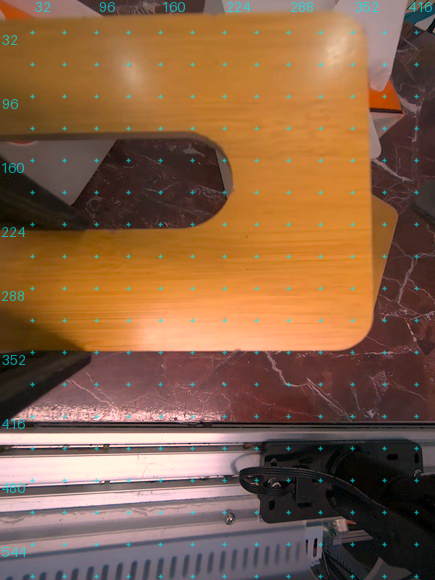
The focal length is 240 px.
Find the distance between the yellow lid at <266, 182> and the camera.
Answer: 9 centimetres
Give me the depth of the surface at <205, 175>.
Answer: 29 centimetres
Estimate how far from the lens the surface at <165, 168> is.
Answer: 28 centimetres
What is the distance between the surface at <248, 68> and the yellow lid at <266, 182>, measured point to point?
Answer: 4 centimetres
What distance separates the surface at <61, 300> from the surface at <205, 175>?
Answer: 26 centimetres
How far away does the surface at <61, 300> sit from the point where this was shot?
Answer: 9 centimetres
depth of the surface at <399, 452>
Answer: 29 centimetres
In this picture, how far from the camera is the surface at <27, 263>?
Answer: 9 centimetres
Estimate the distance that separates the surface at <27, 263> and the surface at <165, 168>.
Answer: 24 centimetres
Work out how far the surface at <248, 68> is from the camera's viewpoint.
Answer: 9 centimetres
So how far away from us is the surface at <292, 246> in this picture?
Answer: 9 centimetres
